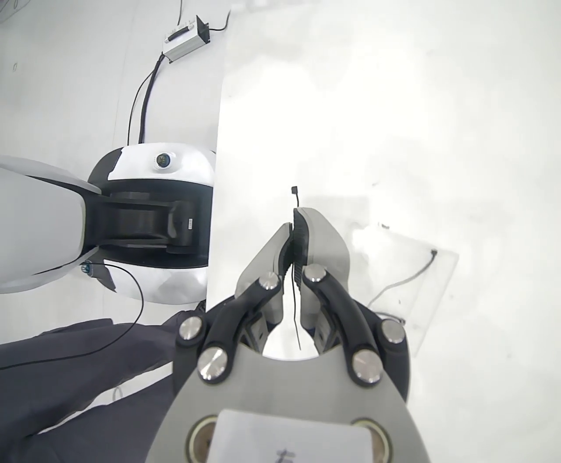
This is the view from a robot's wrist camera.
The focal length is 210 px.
What depth does the camera see the point at (279, 223) at? [centimeters] Use a full sentence.
Answer: In camera coordinates, the point at (279, 223) has a depth of 24.4cm.
How far does the point at (177, 136) lie from the point of view of this shot? [centimeters] Use a full sentence.
Answer: The distance between the lens and the point at (177, 136) is 119.2cm.
The point at (430, 174) closer than 12cm to the lens? Write 1 for yes and 0 for no.
Answer: 0
